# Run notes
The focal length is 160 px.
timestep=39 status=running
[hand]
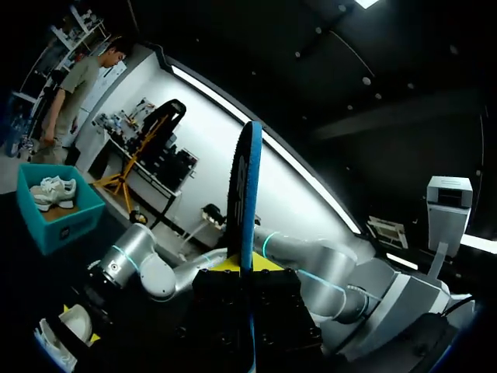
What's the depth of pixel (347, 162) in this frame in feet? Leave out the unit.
9.7
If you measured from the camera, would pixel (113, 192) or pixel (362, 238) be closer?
pixel (113, 192)
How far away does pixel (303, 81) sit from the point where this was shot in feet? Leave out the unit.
6.7
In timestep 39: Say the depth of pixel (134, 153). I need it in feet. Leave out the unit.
7.3
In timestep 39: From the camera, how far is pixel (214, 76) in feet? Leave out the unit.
8.2
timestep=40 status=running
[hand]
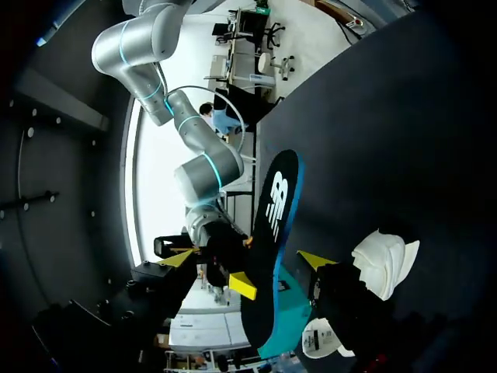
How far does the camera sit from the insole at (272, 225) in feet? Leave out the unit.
0.5
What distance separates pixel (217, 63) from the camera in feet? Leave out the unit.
8.9
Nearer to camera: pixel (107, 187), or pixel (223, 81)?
pixel (107, 187)
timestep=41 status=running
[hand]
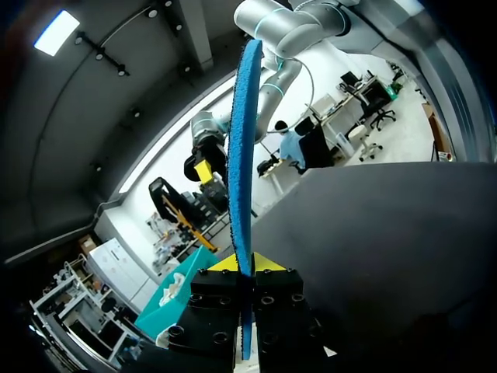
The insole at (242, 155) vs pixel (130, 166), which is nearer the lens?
insole at (242, 155)
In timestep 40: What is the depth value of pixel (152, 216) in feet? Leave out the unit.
9.2
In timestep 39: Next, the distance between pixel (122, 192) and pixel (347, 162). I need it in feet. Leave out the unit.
14.7
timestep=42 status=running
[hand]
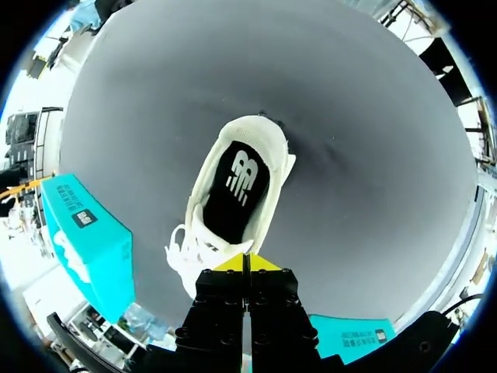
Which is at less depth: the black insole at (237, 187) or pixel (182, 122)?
black insole at (237, 187)
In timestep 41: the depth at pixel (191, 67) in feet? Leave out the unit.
8.1
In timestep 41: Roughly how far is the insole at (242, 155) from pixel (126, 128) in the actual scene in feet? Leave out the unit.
11.8
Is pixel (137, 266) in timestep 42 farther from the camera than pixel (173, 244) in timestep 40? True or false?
False.
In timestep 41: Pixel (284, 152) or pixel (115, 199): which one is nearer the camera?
pixel (284, 152)
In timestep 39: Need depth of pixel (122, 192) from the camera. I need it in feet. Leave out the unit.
7.8
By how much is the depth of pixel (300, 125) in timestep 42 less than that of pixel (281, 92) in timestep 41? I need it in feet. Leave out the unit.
1.2
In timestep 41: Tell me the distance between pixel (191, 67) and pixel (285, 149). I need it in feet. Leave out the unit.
8.2
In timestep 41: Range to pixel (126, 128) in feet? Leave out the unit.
8.0
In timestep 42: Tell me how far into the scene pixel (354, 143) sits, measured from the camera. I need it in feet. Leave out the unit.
0.6
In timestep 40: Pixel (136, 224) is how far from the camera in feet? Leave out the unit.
8.9
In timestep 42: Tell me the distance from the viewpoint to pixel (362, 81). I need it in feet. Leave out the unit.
0.5
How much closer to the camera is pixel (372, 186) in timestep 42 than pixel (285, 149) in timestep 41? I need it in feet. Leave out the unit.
7.0
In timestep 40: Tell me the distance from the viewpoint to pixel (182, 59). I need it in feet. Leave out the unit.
8.3
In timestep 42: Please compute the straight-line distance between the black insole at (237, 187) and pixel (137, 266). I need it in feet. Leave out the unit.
1.1
